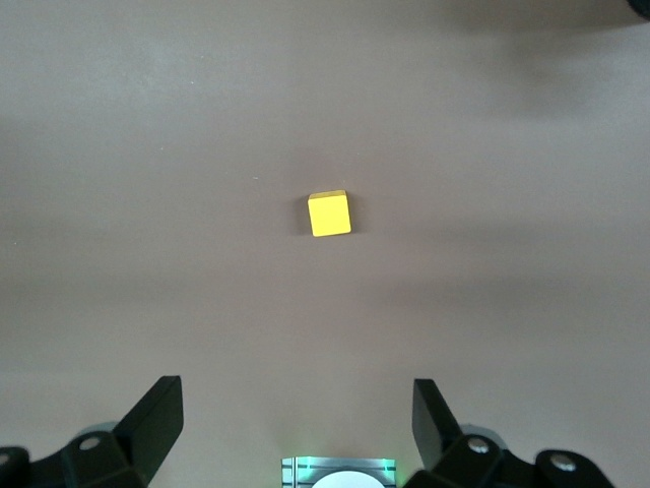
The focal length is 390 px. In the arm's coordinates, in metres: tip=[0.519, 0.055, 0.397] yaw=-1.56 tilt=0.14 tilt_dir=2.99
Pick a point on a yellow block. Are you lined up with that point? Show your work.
Yellow block: at (328, 207)
Where the gripper would land: (321, 223)
Offset right in the picture ≈ 0.009 m
Offset up in the picture ≈ 0.021 m
Picture right, in the arm's axes = (cos(yaw), sin(yaw)) = (cos(-1.56), sin(-1.56)) = (0.011, -1.000)
Picture up, in the arm's axes = (-sin(yaw), cos(yaw)) = (1.000, 0.011)
Move = offset right × picture right + offset up × picture up = 0.009 × (0.011, -1.000) + 0.021 × (1.000, 0.011) = (0.021, -0.009) m
Target = tip + move = (0.519, 0.055) + (0.021, -0.009) = (0.540, 0.046) m
Distance to move = √(0.021² + (-0.009)²) = 0.023 m
Lined up (within 0.02 m)? 0.023 ≥ 0.02, so no
